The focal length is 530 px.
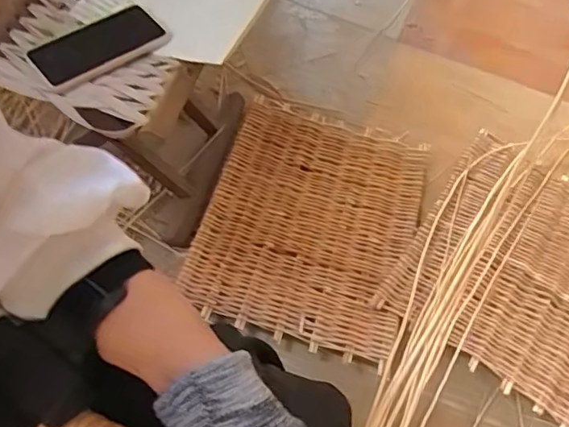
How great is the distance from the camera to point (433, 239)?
0.865 m

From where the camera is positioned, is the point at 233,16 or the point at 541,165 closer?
the point at 233,16

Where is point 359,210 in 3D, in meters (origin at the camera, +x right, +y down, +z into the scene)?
(0.129, -0.005, 0.911)

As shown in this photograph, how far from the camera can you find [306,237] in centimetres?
87.6

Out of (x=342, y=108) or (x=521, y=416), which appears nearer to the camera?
(x=521, y=416)

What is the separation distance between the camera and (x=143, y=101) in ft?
2.052

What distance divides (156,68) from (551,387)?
0.707m

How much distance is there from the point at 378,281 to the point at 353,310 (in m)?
0.063

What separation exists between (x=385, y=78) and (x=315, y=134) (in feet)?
0.714

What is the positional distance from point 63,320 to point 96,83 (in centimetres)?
40.0

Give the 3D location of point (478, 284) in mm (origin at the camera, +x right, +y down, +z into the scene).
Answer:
(300, 110, 818)

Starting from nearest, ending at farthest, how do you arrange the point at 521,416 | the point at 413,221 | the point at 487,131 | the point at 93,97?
the point at 93,97, the point at 521,416, the point at 413,221, the point at 487,131

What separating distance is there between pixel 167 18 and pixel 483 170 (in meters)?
0.591

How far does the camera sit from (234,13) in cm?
68.4

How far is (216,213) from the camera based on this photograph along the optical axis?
0.867 m

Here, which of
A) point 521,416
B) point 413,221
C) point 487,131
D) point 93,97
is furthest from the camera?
point 487,131

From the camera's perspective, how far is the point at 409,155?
95.4 cm

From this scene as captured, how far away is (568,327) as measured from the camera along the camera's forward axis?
816 millimetres

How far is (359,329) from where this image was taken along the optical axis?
0.798 metres

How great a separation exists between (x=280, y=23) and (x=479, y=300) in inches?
26.62

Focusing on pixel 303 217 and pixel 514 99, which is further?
pixel 514 99

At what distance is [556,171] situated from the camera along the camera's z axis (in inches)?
37.96

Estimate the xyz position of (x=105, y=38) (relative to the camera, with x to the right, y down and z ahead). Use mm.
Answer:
(-218, -214, 658)
